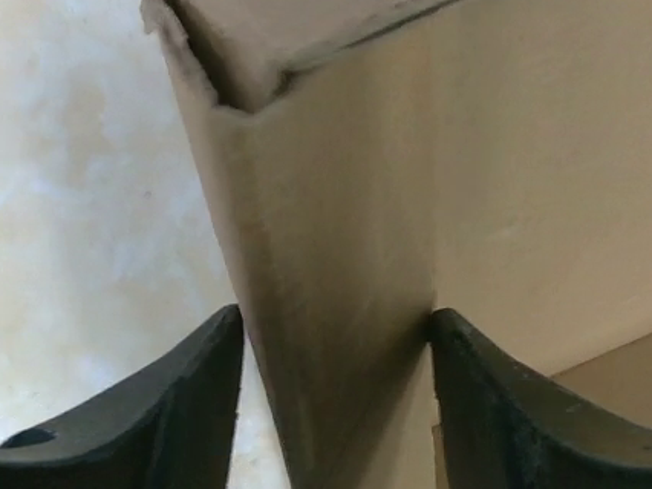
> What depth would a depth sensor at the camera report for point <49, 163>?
8.2 inches
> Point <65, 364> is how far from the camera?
8.2 inches
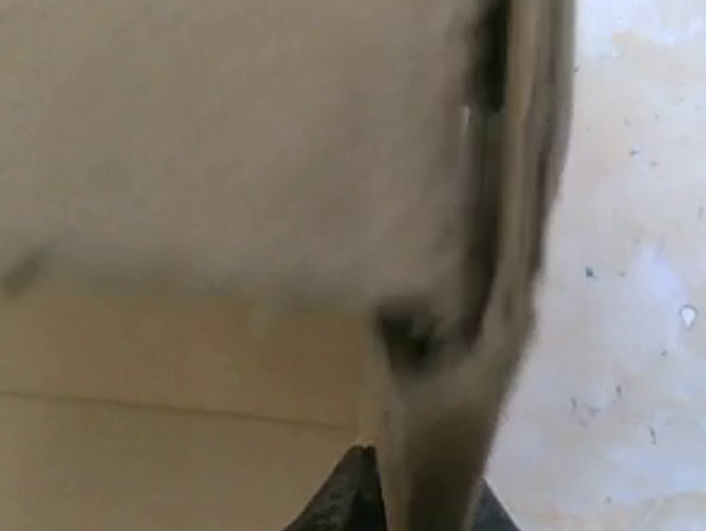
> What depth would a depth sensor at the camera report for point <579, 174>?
9.5 inches
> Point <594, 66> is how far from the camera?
9.9 inches
